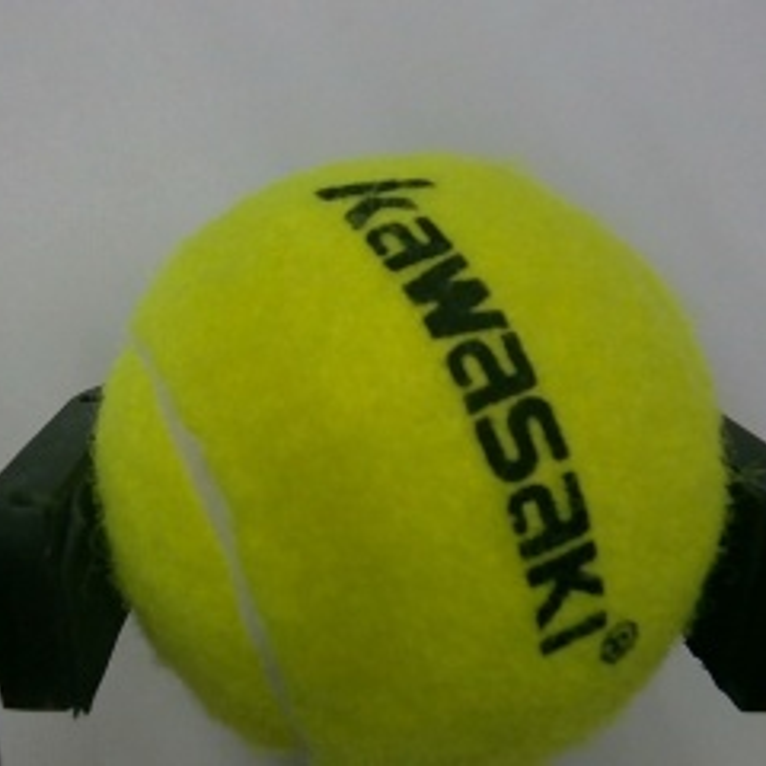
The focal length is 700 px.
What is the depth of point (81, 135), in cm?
14.2
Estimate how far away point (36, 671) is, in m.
0.07
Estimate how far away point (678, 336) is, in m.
0.06
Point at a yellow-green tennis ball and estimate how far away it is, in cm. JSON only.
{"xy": [413, 473], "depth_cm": 5.2}
